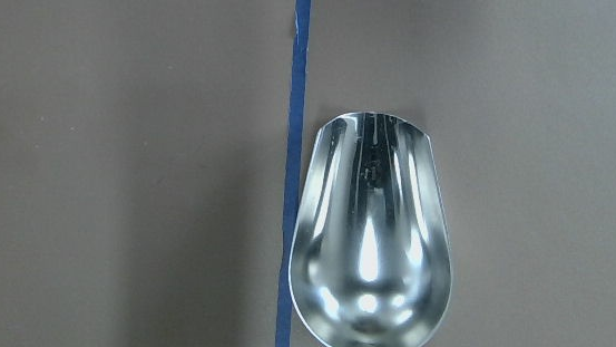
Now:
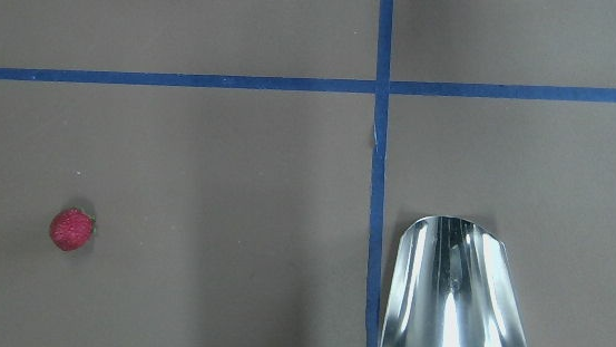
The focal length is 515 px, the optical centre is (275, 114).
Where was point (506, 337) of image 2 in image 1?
[427, 239]
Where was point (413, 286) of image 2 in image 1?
[330, 187]
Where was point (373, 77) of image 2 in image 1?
out of view
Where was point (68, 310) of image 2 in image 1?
out of view
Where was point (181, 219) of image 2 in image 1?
[80, 119]
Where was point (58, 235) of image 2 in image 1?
out of view
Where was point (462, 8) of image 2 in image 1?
out of view
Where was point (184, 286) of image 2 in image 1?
[85, 192]
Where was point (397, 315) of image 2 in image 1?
[311, 218]
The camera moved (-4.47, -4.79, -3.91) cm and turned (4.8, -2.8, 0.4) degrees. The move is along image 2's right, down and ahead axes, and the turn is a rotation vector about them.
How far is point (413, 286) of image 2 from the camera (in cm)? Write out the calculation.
In image 1: (330, 187)
Lens distortion: small
Without the rotation = (330, 187) rotated by (-4.8, 2.8, -0.4) degrees = (357, 232)
Shift in x = 357 - 413 = -56 px
Pixels from centre = 357 - 275 = 82 px
Depth = (focal length · move right - pixels from centre · move ahead) / shift = (515 · (-4.47) - 82 · (-3.91)) / (-56) = (-2302.05 - (-320.62)) / (-56) = -1981.43 / (-56) = 35.4 cm
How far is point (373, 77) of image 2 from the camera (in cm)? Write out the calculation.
In image 1: out of view, so can't triangulate
Estimated depth ≈ 39.3 cm
